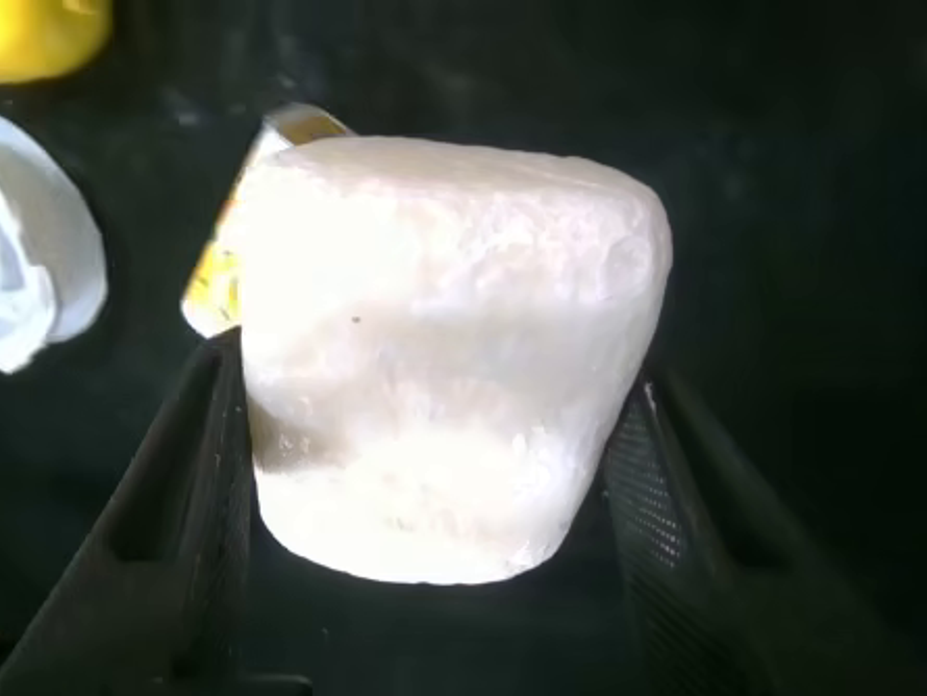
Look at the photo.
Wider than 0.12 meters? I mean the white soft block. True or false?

False.

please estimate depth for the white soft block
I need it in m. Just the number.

0.095

